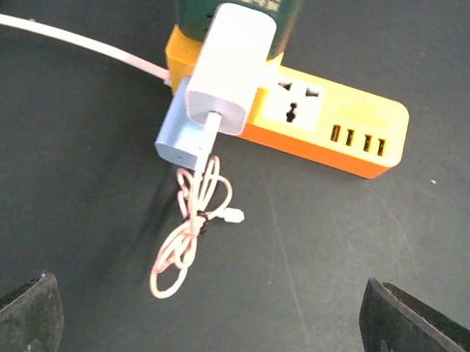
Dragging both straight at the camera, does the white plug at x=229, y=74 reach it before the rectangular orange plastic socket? yes
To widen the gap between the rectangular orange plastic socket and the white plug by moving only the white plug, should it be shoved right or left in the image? left
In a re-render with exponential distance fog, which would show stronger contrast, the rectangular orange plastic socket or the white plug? the white plug
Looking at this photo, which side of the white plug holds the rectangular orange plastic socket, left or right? right
